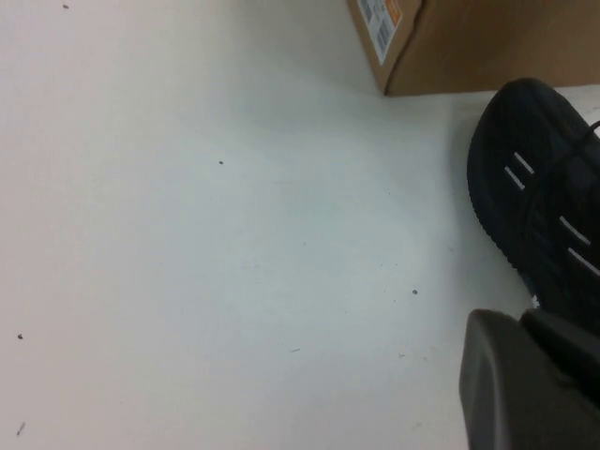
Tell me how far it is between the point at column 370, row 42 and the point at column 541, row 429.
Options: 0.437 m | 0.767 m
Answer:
0.437 m
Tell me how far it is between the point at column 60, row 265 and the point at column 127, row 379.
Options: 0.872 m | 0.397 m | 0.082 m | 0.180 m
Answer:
0.082 m
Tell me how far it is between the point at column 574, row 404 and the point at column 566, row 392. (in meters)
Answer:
0.003 m
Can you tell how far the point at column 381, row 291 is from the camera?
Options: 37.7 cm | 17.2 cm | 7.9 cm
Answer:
37.7 cm
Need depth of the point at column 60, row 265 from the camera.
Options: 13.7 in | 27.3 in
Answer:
13.7 in
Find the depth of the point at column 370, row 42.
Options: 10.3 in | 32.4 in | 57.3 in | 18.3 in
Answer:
18.3 in
